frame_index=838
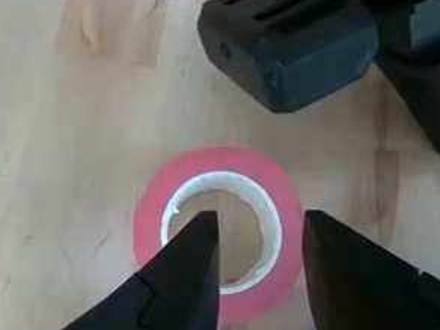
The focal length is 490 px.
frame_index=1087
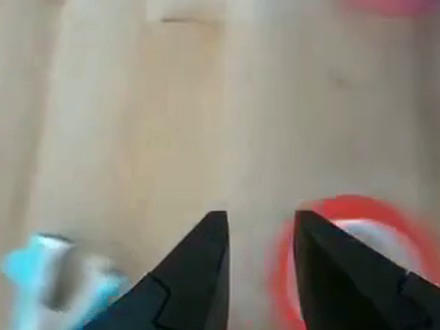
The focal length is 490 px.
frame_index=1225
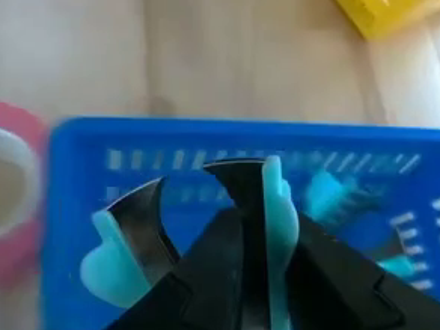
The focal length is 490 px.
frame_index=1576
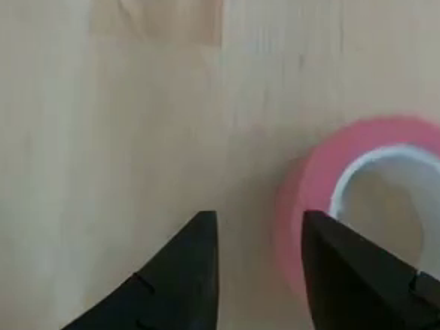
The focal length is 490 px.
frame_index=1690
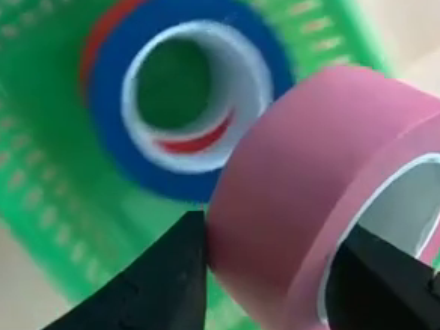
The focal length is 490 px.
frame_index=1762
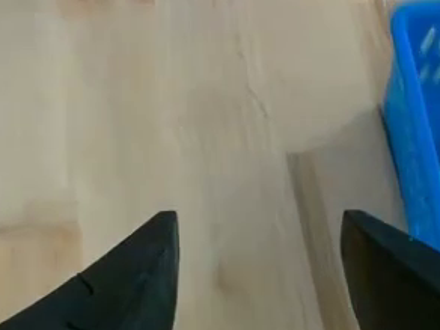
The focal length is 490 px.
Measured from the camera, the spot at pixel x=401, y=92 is 167 millimetres away.
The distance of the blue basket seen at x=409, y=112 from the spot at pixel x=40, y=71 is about 154 millimetres.
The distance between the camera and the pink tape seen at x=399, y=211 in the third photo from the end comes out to 155 millimetres.
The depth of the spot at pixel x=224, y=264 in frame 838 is 194 millimetres.
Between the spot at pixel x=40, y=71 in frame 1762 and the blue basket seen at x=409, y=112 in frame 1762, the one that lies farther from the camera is the spot at pixel x=40, y=71 in frame 1762.
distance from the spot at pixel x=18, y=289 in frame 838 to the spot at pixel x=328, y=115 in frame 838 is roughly 144 millimetres
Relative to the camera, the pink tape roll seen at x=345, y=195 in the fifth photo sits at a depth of 80 millimetres.
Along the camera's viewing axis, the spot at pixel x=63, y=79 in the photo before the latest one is 176 millimetres out.
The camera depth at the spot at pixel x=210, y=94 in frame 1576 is 158 millimetres.
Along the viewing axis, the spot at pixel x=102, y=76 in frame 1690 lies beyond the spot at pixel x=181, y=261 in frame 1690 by 54 millimetres.
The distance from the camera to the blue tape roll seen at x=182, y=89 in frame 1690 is 185 millimetres.
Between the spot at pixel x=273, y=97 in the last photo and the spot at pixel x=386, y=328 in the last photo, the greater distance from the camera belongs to the spot at pixel x=273, y=97 in the last photo.
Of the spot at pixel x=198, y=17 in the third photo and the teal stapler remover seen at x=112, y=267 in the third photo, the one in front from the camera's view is the teal stapler remover seen at x=112, y=267 in the third photo.
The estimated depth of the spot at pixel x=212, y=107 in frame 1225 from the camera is 228 millimetres.
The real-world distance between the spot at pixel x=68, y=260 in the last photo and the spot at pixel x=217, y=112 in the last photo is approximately 86 millimetres.
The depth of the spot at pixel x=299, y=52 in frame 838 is 121 millimetres.
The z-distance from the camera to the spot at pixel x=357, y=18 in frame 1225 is 265 millimetres.
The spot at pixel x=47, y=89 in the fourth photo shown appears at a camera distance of 151 millimetres.
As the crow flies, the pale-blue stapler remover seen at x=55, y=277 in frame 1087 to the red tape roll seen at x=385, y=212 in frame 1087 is 139 millimetres.
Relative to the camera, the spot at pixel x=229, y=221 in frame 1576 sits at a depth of 150 millimetres.
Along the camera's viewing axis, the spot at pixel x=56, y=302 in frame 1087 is 209 millimetres out.
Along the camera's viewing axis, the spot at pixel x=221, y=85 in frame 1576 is 159 millimetres out.
